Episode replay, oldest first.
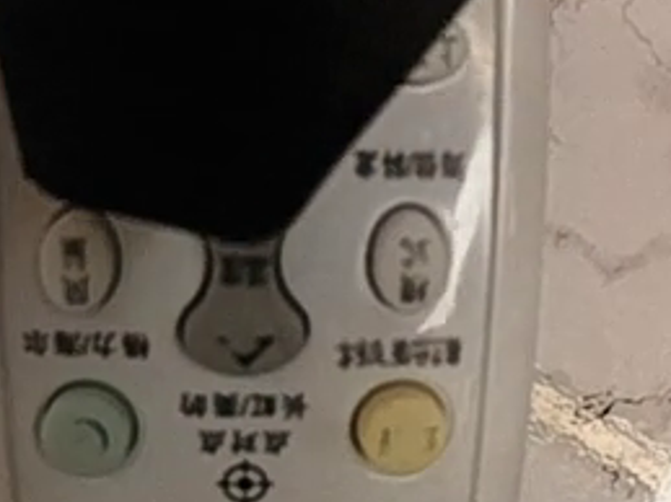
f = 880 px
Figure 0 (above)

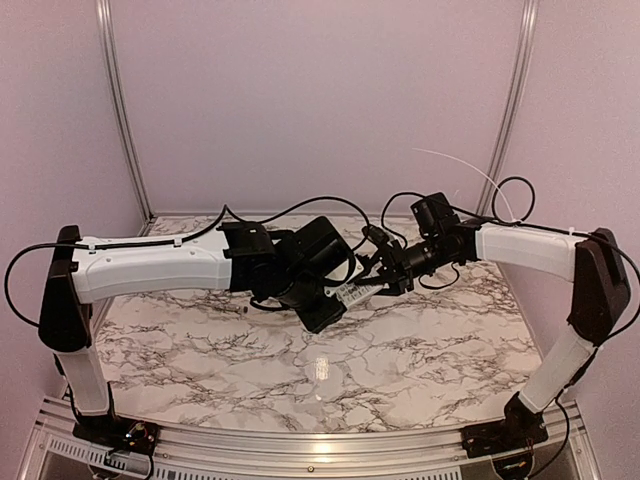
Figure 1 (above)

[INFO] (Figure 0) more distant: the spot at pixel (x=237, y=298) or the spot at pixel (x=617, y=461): spot at pixel (x=617, y=461)
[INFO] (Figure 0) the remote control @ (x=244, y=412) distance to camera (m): 0.07
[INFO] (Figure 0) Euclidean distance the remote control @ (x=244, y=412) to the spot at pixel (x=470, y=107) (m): 0.03
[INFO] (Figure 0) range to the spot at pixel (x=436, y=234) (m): 0.07
